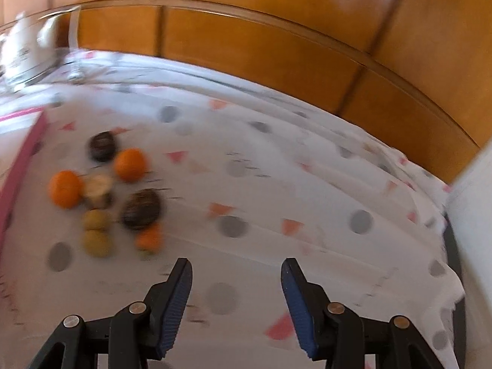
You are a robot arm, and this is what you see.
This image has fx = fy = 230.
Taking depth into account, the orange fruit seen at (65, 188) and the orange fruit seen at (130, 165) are 3.0 inches apart.
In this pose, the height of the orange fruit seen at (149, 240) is 0.6 inches.
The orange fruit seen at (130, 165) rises 1.3 inches from the tabletop.
